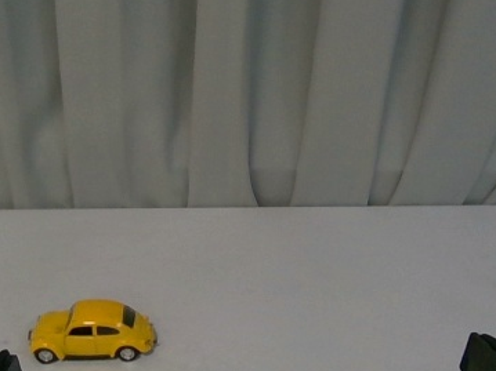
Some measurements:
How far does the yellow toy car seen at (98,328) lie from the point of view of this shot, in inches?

17in

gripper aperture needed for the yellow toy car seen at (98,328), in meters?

0.05m

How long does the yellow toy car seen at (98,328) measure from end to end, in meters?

0.10m

